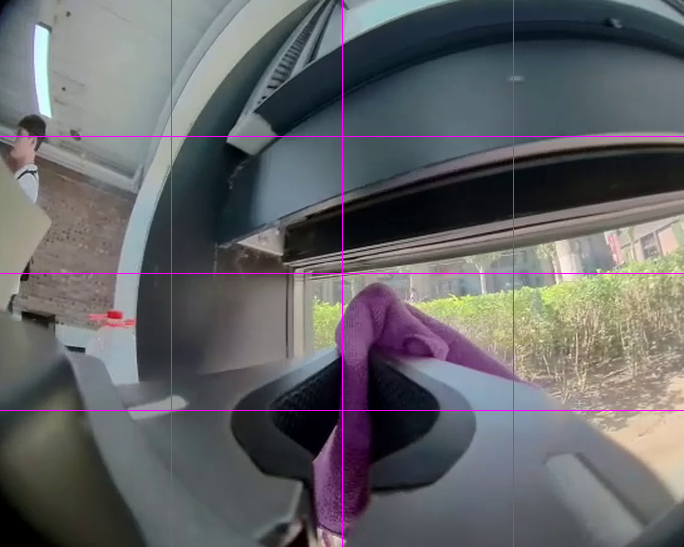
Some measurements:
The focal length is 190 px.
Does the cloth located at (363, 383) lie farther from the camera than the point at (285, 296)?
no
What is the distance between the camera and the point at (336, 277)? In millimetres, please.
181
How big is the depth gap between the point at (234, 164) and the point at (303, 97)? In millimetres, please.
47
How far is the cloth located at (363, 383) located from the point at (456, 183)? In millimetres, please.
131
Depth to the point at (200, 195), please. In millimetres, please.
119
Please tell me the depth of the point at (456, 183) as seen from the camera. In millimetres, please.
95
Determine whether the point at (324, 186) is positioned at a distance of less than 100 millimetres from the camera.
yes
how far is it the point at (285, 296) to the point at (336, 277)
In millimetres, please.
51
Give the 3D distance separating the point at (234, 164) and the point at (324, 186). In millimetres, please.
112
